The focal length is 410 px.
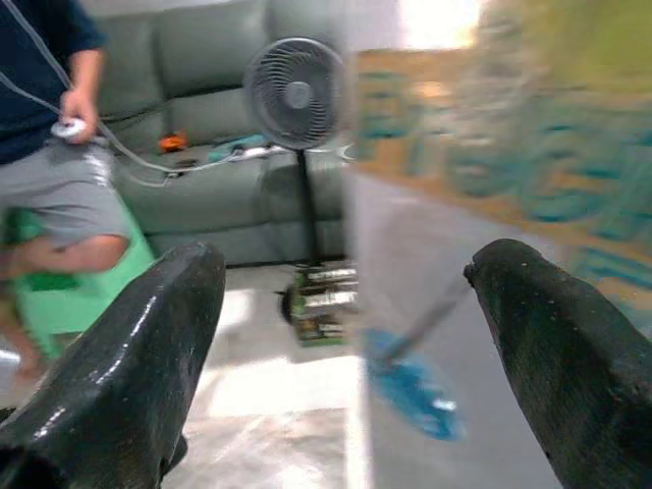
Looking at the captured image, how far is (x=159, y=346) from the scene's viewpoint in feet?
0.221

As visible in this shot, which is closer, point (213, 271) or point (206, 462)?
point (213, 271)

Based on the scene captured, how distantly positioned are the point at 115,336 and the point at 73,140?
1.107m

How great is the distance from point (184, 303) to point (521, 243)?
0.074m

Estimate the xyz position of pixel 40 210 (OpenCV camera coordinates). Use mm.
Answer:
(-694, -73, 998)

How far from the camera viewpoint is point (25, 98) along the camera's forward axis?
930 millimetres

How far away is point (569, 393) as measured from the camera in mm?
66

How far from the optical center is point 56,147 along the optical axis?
98.8 cm

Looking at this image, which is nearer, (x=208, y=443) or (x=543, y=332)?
(x=543, y=332)

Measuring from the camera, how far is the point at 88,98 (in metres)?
0.983

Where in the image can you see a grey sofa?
[204, 122]

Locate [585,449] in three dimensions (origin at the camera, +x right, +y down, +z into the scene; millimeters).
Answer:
(41, 33, 64)

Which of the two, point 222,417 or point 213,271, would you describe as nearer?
point 213,271

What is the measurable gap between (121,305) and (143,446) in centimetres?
2.3

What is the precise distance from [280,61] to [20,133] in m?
0.619

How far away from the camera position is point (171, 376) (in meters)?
0.072

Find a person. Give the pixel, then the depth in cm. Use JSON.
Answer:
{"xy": [51, 154], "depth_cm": 98.3}

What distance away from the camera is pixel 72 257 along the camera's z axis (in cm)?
102.4

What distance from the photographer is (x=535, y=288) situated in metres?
0.076
